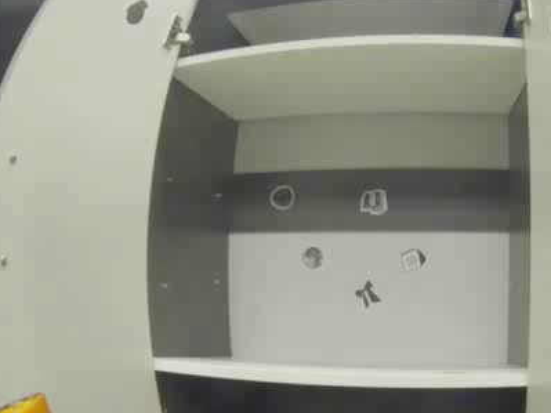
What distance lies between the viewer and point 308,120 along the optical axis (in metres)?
0.82

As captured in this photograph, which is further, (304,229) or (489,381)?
(304,229)

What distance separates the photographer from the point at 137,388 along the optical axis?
0.49 meters

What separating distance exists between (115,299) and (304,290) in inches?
14.37

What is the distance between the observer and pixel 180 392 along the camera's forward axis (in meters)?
0.57

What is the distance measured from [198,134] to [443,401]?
2.032 feet

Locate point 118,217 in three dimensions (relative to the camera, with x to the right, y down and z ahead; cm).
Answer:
(-19.2, 0.6, 50.9)

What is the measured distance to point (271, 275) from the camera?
78.1cm

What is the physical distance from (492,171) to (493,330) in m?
0.31

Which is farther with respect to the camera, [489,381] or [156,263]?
[156,263]

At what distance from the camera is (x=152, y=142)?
577 mm

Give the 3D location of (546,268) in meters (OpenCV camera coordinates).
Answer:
(0.237, 0.059, 0.333)

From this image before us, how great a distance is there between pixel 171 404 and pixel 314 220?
16.33 inches

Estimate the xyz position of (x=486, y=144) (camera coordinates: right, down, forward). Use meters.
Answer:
(0.349, -0.130, 0.687)

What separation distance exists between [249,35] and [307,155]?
0.29m

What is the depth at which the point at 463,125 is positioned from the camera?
2.330ft

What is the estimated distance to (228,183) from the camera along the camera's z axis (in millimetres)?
822

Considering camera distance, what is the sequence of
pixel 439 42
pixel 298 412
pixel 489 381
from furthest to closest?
pixel 298 412, pixel 439 42, pixel 489 381

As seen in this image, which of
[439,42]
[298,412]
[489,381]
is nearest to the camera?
[489,381]

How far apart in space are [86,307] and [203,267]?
0.29 meters

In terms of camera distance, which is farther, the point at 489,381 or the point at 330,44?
the point at 330,44

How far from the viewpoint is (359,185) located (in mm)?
755

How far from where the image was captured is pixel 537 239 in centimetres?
37.0
